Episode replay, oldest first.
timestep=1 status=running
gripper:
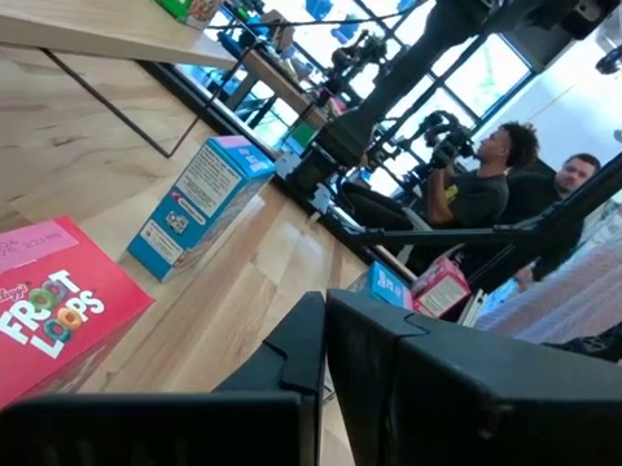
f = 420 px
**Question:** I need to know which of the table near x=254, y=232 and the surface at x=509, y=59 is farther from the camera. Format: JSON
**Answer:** {"answer": "surface at x=509, y=59"}

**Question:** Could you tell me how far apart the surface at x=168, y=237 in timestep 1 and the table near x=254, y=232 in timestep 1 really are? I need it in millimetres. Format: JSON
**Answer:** {"answer_mm": 221}

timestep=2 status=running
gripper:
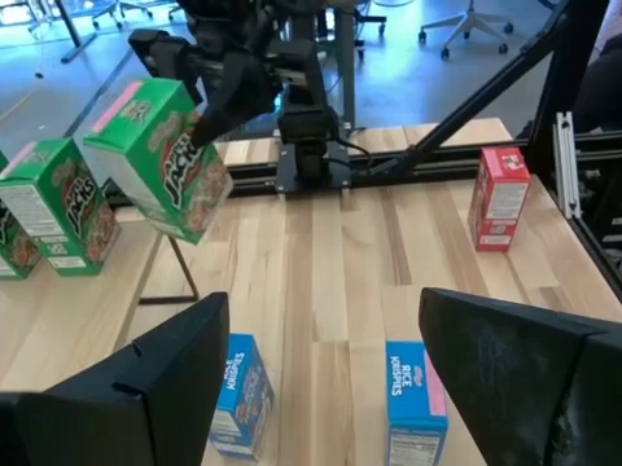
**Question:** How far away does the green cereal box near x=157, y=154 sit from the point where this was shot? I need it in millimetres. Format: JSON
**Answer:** {"answer_mm": 289}

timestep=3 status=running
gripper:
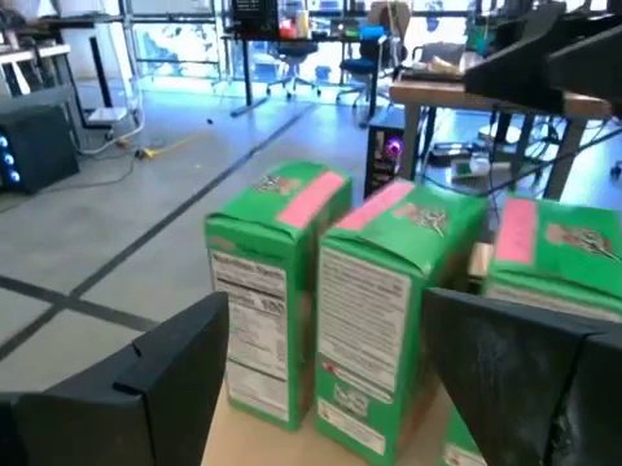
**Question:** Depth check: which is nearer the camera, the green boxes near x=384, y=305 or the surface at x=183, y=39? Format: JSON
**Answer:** {"answer": "green boxes near x=384, y=305"}

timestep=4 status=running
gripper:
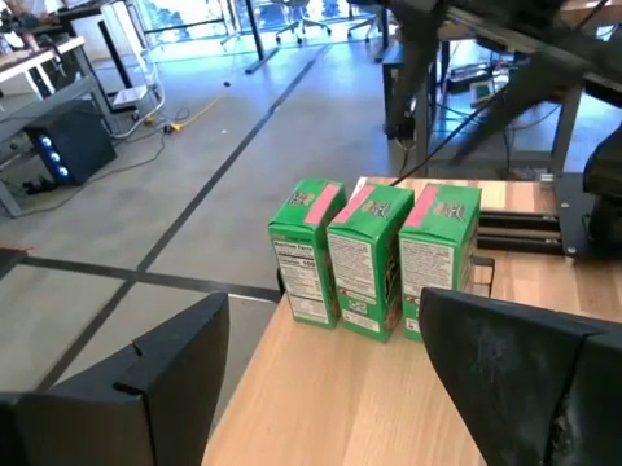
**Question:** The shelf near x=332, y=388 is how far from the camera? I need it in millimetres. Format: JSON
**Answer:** {"answer_mm": 351}

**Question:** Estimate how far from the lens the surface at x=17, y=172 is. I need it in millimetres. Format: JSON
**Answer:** {"answer_mm": 3049}

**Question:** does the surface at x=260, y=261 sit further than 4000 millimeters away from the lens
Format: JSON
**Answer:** {"answer": false}

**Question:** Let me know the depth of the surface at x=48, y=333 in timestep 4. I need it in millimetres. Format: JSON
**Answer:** {"answer_mm": 1858}

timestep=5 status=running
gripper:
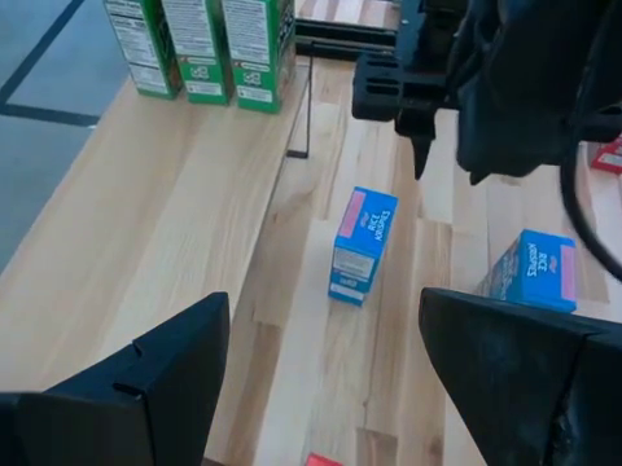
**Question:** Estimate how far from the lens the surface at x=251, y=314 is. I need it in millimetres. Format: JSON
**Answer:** {"answer_mm": 468}

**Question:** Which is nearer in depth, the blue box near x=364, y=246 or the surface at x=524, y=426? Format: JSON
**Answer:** {"answer": "surface at x=524, y=426"}

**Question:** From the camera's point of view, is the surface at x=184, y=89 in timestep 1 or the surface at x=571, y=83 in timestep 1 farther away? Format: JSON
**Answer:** {"answer": "surface at x=571, y=83 in timestep 1"}

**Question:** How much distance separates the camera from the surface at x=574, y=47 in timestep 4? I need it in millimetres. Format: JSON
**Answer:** {"answer_mm": 239}

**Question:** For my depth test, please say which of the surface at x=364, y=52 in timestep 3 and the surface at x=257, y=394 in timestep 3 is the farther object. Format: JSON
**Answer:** {"answer": "surface at x=364, y=52 in timestep 3"}

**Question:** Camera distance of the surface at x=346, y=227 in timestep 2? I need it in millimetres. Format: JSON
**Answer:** {"answer_mm": 653}

